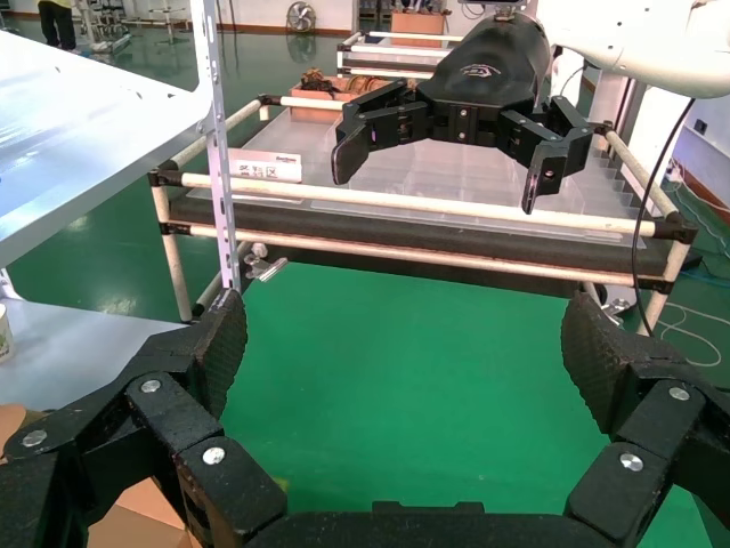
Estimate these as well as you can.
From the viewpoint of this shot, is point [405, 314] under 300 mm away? no
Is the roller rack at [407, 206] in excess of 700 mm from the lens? yes
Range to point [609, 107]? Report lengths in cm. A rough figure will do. 166
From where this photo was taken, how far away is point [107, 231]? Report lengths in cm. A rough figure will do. 271
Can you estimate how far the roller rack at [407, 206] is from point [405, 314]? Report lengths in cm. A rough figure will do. 38
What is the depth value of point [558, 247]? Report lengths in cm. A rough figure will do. 105
